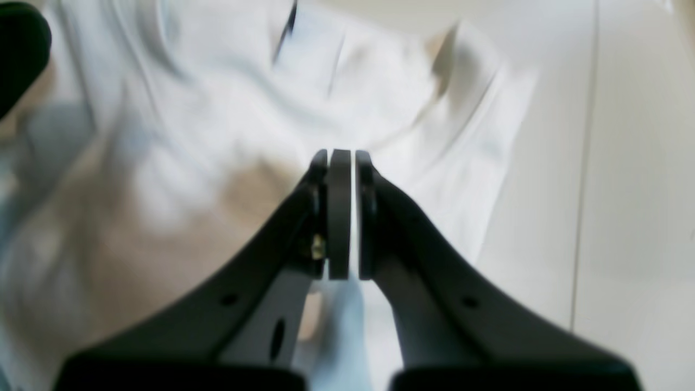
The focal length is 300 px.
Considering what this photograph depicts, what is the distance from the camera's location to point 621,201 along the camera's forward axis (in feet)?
0.743

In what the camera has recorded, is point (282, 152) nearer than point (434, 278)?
No

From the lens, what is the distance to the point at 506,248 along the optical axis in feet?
0.662

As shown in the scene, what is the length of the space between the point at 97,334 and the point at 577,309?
0.289 meters

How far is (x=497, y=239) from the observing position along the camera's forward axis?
202mm

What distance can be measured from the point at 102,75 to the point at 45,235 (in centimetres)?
10.1

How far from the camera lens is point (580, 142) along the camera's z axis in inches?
9.17

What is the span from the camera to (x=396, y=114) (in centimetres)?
21.3

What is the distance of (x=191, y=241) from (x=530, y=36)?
0.303m

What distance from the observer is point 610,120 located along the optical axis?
0.798ft

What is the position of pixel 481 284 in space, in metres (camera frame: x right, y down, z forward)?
(0.028, 0.018, 0.061)

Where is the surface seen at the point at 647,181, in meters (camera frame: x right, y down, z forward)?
(0.240, -0.011, 0.235)

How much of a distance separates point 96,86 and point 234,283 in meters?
0.197

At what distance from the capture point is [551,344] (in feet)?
0.154

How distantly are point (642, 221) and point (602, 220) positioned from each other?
3.6 centimetres

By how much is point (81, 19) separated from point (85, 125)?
7.7 centimetres

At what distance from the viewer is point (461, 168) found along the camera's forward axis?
0.692 ft

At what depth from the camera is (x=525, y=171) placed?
218 mm

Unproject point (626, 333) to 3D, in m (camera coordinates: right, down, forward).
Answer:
(0.192, 0.095, 0.202)

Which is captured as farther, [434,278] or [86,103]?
[86,103]
